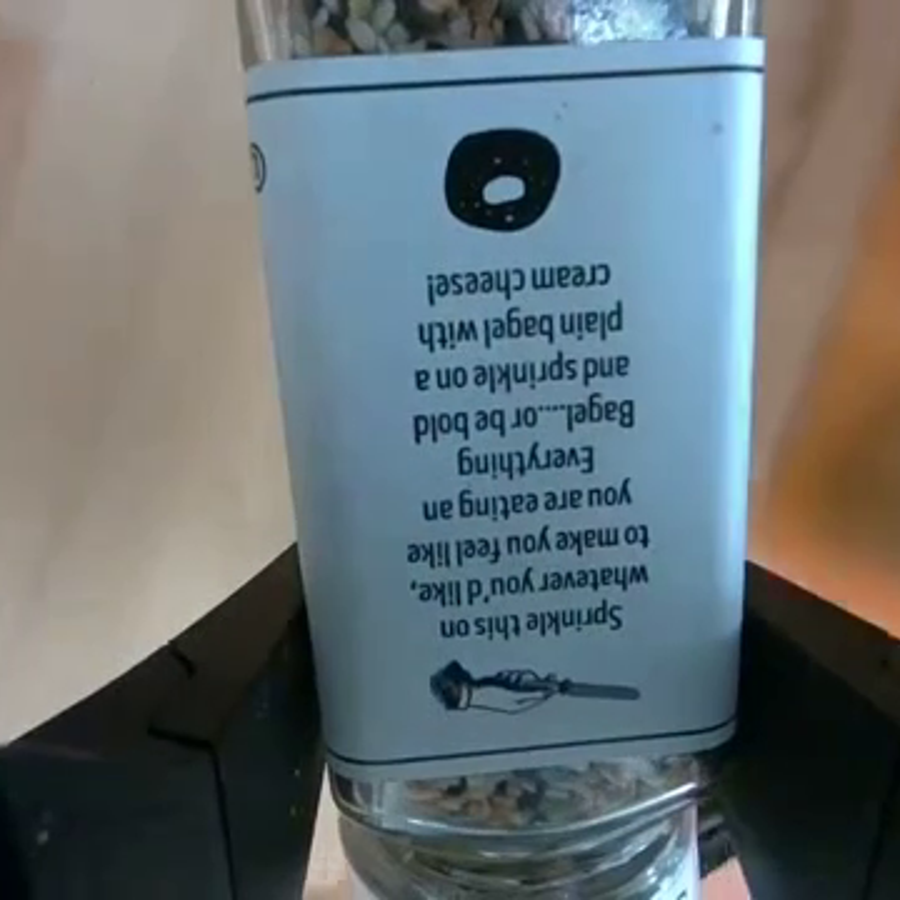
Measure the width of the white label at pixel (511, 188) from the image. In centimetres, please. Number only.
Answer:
3.9
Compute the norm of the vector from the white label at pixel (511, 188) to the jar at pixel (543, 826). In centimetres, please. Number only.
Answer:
5.9
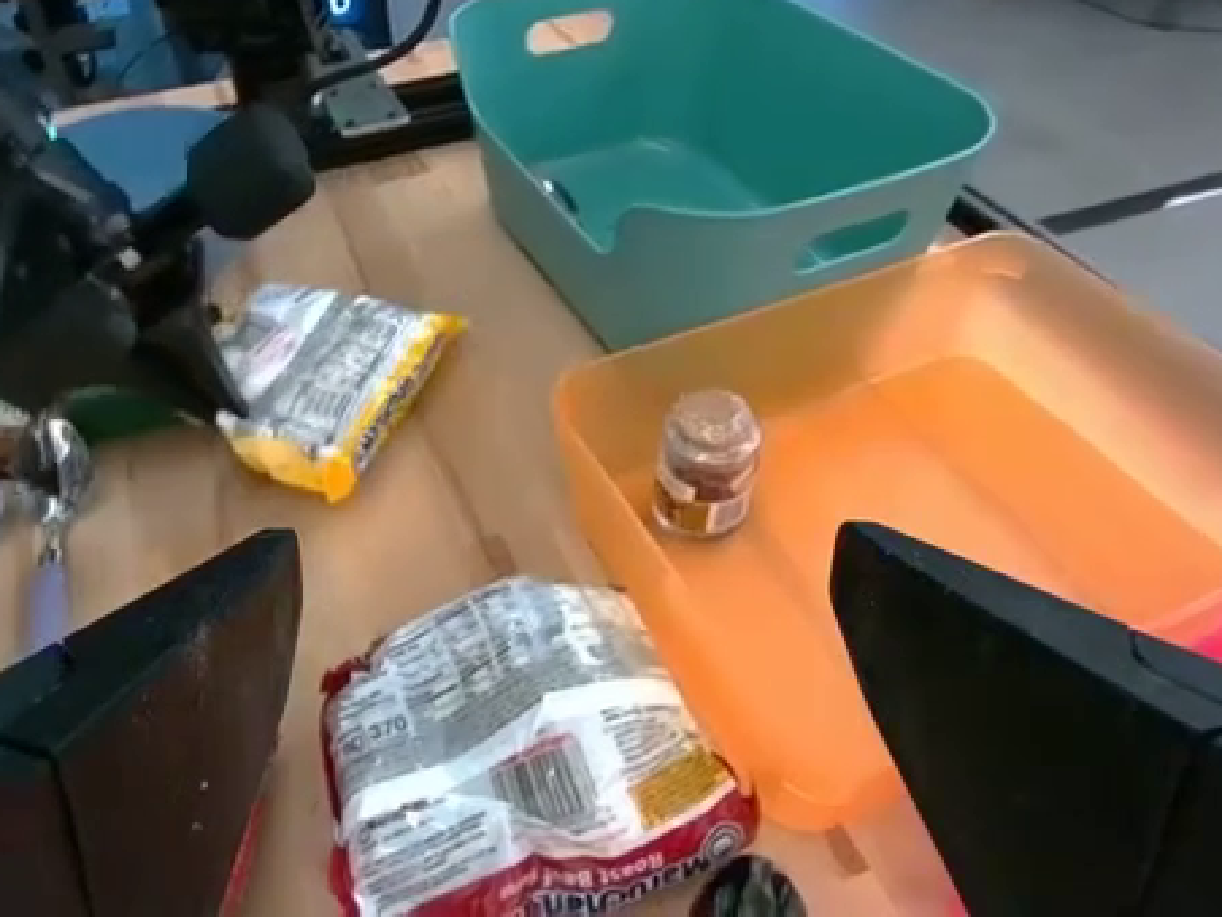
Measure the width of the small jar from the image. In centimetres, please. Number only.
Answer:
3.7
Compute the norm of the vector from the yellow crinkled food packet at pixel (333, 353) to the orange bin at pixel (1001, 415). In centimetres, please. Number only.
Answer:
32.3
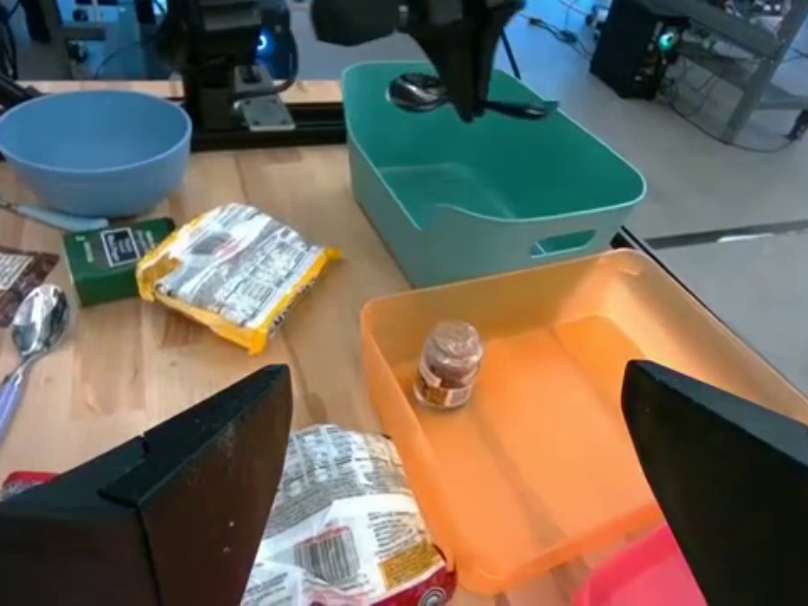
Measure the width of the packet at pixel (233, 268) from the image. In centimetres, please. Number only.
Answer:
10.6
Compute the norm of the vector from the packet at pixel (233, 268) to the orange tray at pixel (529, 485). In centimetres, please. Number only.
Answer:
26.0
